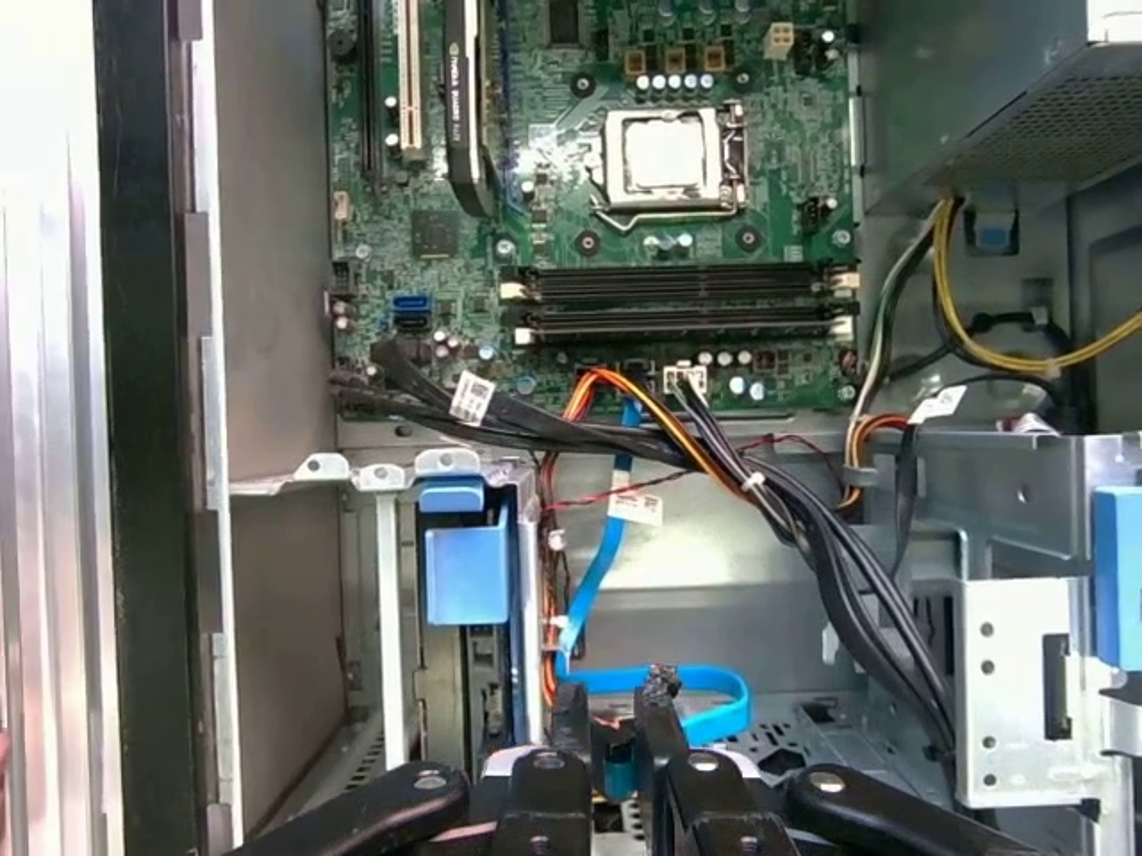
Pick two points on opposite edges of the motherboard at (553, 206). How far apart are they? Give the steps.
Actual size: about 24.2 cm
Opposite edges: (331, 206), (853, 206)
Size in the image = 853 - 331 = 522 px
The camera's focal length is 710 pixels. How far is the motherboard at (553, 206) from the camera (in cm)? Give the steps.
Depth = focal length * actual size / size in the image = 710 * 24.2 / 522 = 32.9 cm
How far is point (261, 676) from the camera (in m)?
0.245
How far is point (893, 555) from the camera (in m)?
0.265
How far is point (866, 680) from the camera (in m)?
0.342
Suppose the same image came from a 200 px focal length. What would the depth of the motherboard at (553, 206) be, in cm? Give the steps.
Depth = focal length * actual size / size in the image = 200 * 24.2 / 522 = 9.3 cm
